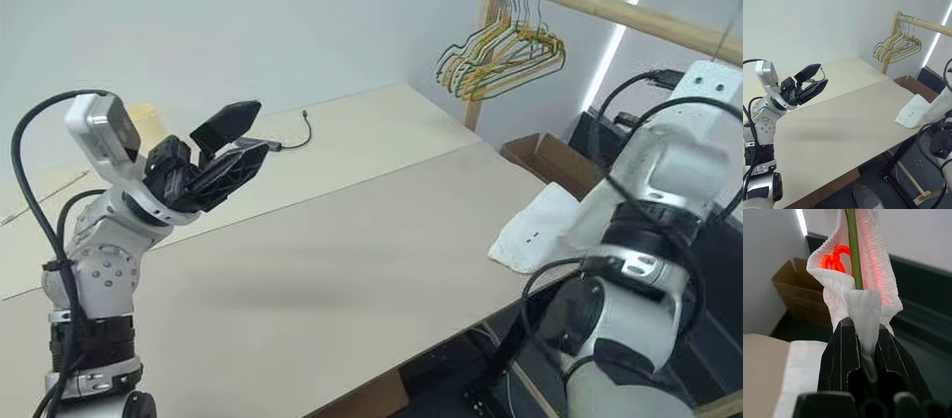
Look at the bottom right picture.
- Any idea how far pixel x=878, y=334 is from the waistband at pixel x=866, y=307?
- 0.012 metres
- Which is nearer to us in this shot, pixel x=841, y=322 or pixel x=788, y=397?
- pixel x=841, y=322
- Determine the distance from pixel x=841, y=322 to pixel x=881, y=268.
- 0.076 metres
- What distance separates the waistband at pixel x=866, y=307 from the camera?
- 0.070 metres
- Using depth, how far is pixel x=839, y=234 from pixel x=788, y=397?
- 0.302 metres
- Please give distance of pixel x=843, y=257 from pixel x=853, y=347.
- 0.102 metres
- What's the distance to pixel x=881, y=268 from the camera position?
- 0.135 metres
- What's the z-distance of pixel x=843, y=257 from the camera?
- 0.146 metres
